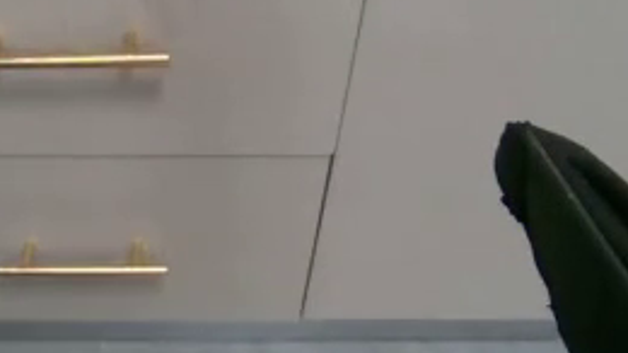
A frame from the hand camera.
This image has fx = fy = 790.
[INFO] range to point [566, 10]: 57.6 cm.
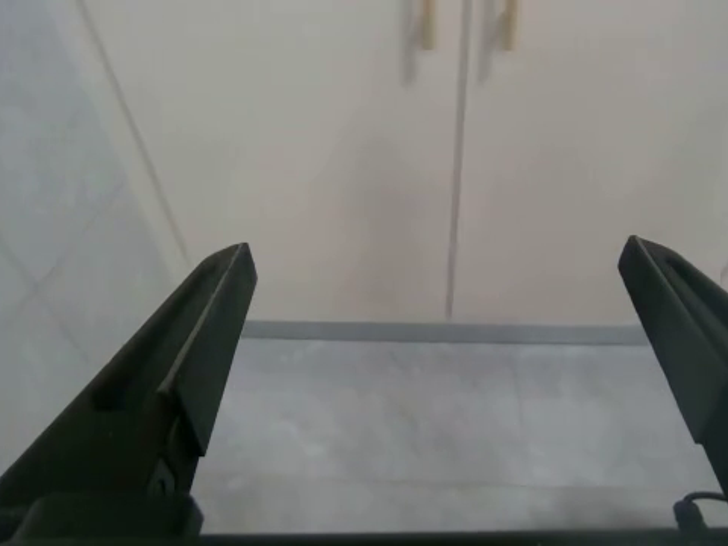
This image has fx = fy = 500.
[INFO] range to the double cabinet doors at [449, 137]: 56.9 cm.
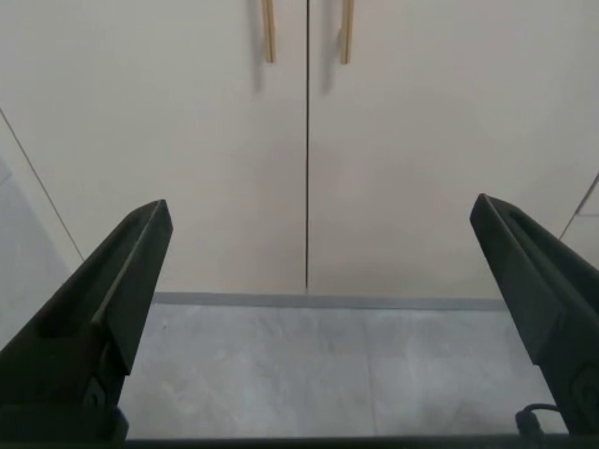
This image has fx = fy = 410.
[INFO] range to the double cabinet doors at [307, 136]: 51.7 cm.
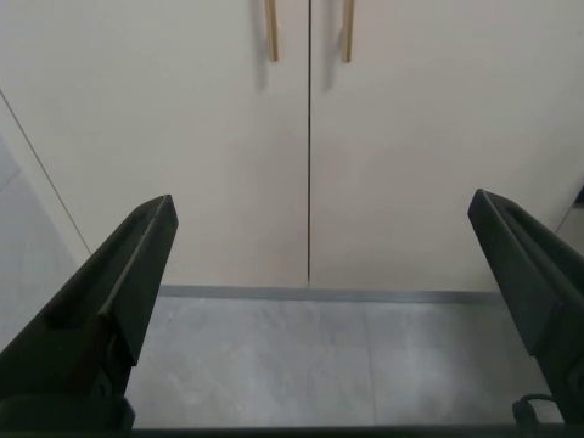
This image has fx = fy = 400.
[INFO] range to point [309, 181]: 56.7 cm.
